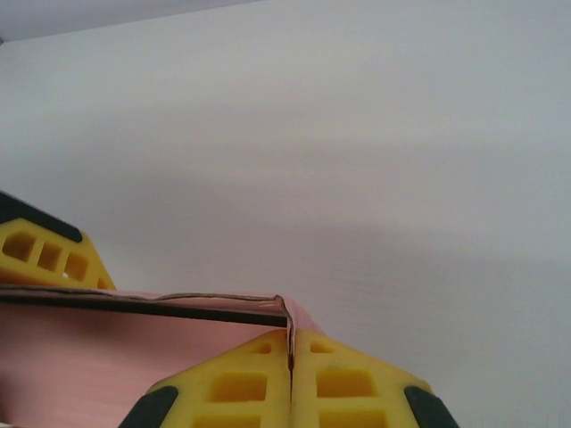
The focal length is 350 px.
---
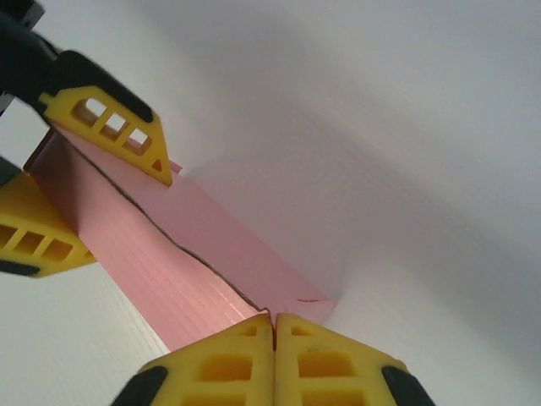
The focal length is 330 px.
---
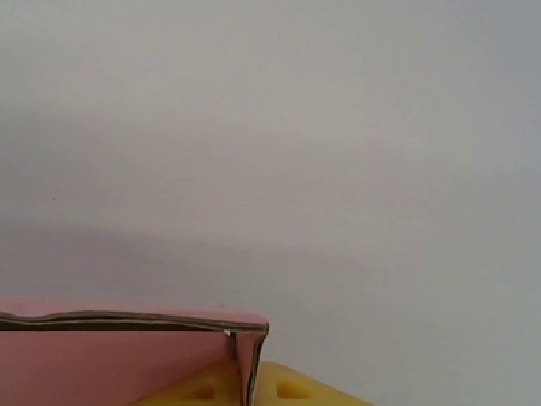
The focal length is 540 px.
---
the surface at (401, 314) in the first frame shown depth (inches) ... 7.8
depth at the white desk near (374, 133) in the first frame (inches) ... 11.0
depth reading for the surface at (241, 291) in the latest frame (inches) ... 8.6
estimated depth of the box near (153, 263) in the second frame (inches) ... 4.8
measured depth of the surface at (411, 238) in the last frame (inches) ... 9.6
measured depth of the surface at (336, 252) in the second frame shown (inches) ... 8.4
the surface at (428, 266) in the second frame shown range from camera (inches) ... 7.7
